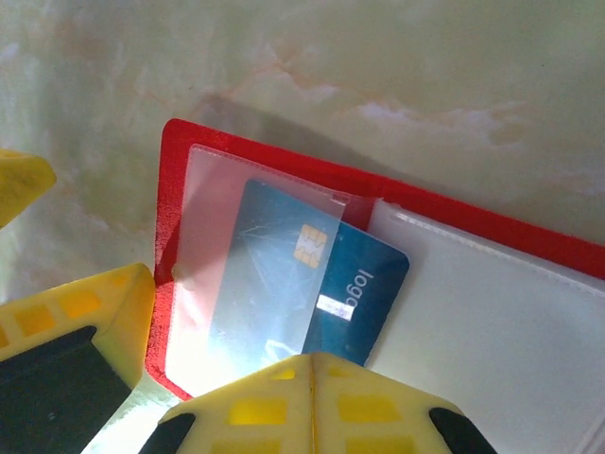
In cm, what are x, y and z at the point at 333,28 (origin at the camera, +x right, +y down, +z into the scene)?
(0.8, -5.6, 10.4)

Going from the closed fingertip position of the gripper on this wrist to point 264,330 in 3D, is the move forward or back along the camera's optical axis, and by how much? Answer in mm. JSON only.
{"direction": "forward", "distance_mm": 26}

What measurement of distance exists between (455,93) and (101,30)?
156mm

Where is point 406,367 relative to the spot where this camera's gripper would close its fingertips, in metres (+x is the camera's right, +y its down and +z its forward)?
(0.025, 0.001, 0.006)

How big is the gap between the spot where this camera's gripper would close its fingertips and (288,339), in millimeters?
22

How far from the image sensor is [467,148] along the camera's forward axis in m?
0.089

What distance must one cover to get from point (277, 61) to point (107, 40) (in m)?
0.095

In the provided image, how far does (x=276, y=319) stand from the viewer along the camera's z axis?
0.115 meters

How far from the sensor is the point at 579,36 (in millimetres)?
75

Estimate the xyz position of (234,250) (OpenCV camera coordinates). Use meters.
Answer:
(-0.023, 0.007, 0.119)

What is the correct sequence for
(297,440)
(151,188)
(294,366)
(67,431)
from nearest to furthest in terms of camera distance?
(297,440) < (294,366) < (67,431) < (151,188)

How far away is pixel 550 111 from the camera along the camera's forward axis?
3.13 inches

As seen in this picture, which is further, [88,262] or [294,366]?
[88,262]

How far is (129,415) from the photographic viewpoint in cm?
19.5

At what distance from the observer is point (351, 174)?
10.0 cm

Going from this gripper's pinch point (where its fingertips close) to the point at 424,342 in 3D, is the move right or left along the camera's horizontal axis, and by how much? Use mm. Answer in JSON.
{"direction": "right", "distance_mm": 29}

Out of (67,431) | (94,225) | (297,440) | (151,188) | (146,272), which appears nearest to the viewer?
(297,440)

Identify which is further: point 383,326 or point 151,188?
point 151,188

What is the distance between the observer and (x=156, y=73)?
0.146m

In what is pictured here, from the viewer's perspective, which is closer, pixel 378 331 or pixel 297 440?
pixel 297 440

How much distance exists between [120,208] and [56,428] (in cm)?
9.5

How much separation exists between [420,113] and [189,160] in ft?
0.244

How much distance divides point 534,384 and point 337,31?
10.2 cm

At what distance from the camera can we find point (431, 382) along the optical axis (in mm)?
96

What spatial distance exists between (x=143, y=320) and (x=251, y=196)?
0.059 meters

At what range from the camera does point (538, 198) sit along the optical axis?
0.083m

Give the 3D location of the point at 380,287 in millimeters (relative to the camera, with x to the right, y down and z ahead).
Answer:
(20, 16, 98)
